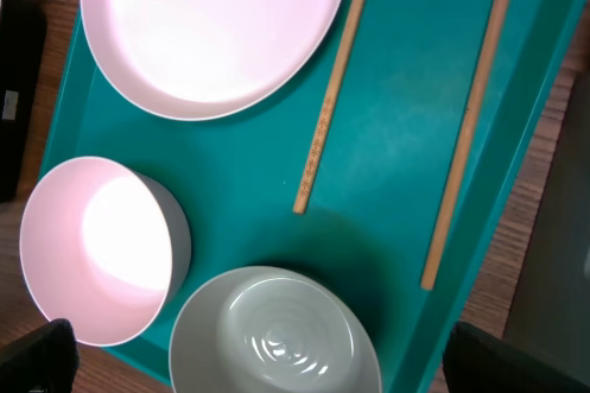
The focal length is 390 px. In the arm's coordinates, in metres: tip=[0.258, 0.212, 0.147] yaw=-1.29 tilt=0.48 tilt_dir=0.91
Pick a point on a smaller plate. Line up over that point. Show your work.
Smaller plate: at (197, 49)
Going straight down, the gripper lands at: (331, 245)
Offset right in the image ≈ -0.092 m
Offset up in the image ≈ 0.129 m
Image right, in the arm's axes = (cos(yaw), sin(yaw)) = (cos(-1.29), sin(-1.29)) = (0.277, -0.961)
Image up, in the arm's axes = (-sin(yaw), cos(yaw)) = (0.961, 0.277)
Move = offset right · image right + offset up · image up = -0.092 · (0.277, -0.961) + 0.129 · (0.961, 0.277) = (0.098, 0.124) m
Target = tip + move = (0.258, 0.212) + (0.098, 0.124) = (0.356, 0.336) m
Distance to move = √(0.098² + 0.124²) = 0.158 m
Lined up already (within 0.02 m)? 0.158 ≥ 0.02, so no
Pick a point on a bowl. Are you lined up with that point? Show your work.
Bowl: at (105, 236)
Going straight down, the gripper lands at: (331, 245)
Offset right in the image ≈ -0.170 m
Offset up in the image ≈ -0.003 m
Image right, in the arm's axes = (cos(yaw), sin(yaw)) = (cos(-1.29), sin(-1.29)) = (0.277, -0.961)
Image up, in the arm's axes = (-sin(yaw), cos(yaw)) = (0.961, 0.277)
Move = offset right · image right + offset up · image up = -0.170 · (0.277, -0.961) + (-0.003) · (0.961, 0.277) = (-0.050, 0.163) m
Target = tip + move = (0.258, 0.212) + (-0.050, 0.163) = (0.208, 0.375) m
Distance to move = √((-0.050)² + 0.163²) = 0.170 m
Lined up (within 0.02 m)? 0.170 ≥ 0.02, so no
